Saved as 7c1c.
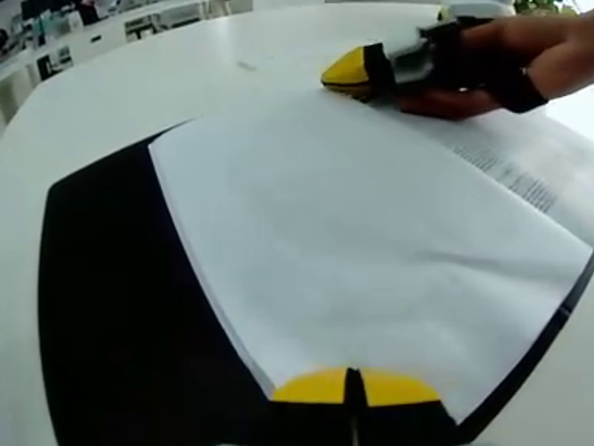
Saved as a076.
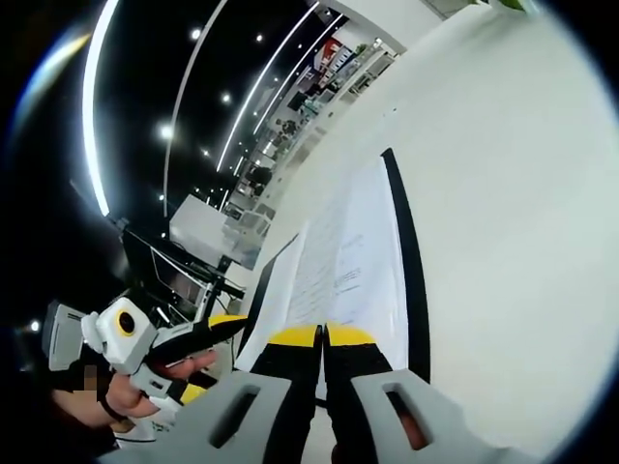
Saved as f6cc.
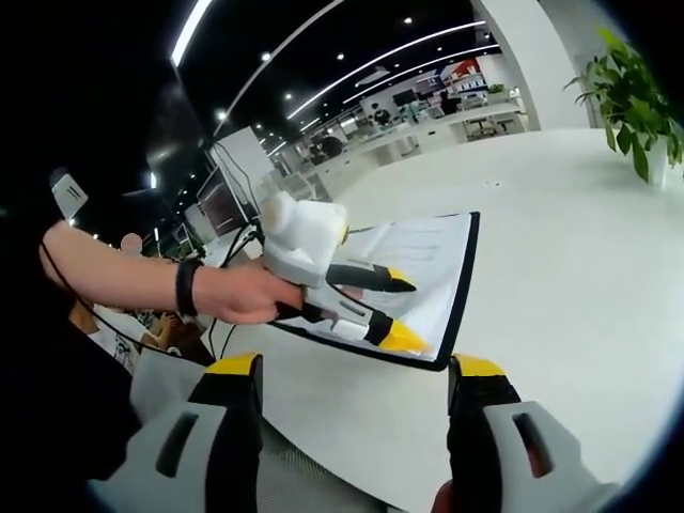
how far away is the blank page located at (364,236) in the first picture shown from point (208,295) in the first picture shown 87 mm
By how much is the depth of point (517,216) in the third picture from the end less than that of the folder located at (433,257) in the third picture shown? 173 mm
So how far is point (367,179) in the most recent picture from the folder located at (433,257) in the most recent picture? 856 mm
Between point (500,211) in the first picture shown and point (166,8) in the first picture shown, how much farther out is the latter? 1602 mm
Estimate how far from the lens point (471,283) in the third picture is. 265 mm
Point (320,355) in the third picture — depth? 295 mm
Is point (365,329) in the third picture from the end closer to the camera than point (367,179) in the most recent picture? yes
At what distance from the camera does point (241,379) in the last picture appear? 69 mm
